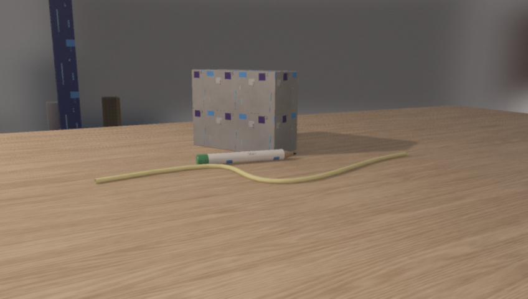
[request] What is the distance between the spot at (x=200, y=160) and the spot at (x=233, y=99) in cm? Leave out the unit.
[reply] 13
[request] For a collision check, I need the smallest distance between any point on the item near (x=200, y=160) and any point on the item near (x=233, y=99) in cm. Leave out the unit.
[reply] 1
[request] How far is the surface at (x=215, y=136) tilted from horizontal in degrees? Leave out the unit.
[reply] 90
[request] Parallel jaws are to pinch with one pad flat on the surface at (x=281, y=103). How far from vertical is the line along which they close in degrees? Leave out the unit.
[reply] 90
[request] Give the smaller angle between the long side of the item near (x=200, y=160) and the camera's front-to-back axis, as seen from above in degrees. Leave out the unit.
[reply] 70
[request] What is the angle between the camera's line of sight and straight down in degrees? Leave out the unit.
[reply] 78
